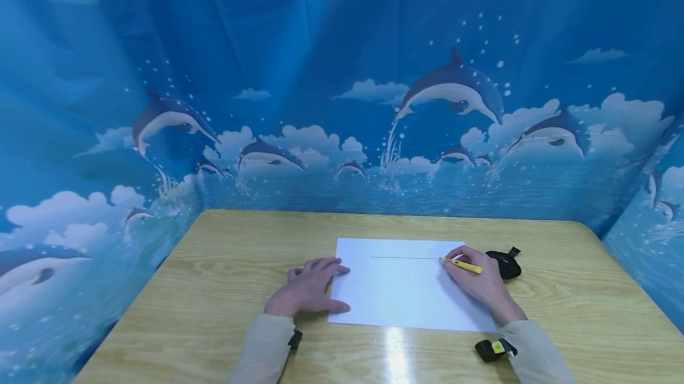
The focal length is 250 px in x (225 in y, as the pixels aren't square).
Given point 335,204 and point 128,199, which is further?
point 335,204

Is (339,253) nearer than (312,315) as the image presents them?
No

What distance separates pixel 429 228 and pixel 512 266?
0.187 m

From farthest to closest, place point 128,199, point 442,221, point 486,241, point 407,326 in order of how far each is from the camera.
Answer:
1. point 442,221
2. point 486,241
3. point 128,199
4. point 407,326

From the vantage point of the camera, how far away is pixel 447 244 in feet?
1.918

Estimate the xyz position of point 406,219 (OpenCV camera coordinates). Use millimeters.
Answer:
(166, 78, 659)

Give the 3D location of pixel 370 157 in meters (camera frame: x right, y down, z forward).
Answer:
(0.062, -0.084, 0.557)

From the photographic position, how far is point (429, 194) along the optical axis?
611 mm

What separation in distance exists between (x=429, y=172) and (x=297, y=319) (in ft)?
1.413

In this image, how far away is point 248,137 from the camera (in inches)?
21.44

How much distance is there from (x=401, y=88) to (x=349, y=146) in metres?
0.163

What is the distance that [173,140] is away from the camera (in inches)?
22.15

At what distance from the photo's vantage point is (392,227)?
637mm

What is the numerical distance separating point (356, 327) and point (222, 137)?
0.513 meters

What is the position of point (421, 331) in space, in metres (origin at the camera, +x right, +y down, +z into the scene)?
(0.138, 0.271, 0.446)

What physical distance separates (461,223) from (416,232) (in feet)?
0.402

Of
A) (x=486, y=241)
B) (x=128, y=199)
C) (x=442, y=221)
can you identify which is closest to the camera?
(x=128, y=199)

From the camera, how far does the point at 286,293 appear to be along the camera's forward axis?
16.34 inches

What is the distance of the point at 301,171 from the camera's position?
601 mm

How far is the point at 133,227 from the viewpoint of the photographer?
51.7 cm

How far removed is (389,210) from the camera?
66.4cm

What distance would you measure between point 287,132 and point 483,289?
47.8 centimetres

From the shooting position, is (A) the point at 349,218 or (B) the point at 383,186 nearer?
(B) the point at 383,186
